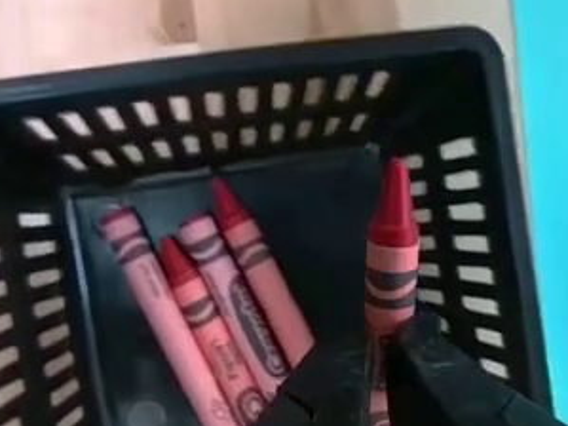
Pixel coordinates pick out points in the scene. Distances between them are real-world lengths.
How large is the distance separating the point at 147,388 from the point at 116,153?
62mm

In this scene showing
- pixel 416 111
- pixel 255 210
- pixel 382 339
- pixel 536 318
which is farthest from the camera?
pixel 255 210

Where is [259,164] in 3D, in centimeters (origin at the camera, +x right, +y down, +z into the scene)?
(-0.6, -1.3, 16.4)

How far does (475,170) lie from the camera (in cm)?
12.6

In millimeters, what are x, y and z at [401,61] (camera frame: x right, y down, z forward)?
(23, -29, 120)

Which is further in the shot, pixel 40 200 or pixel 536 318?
pixel 40 200

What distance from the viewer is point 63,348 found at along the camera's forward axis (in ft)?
0.49

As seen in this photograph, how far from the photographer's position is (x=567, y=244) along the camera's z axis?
17.3 cm

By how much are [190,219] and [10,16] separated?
7.0 cm

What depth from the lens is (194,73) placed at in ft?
0.37

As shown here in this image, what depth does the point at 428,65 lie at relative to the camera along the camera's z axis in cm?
12.2

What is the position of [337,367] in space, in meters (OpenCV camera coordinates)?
(0.007, 0.020, 0.081)

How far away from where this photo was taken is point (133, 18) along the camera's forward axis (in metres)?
0.17

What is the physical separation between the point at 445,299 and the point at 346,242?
0.03 m

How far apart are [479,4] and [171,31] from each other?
0.280 ft

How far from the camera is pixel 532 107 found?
17.3 centimetres

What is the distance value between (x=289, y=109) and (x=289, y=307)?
0.05 meters

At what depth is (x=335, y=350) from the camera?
0.287ft

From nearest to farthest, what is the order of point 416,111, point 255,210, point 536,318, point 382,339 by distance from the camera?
point 382,339 → point 536,318 → point 416,111 → point 255,210

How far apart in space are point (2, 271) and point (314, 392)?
0.272 feet

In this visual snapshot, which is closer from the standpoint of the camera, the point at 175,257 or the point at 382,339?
the point at 382,339

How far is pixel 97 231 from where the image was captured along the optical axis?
0.16 meters
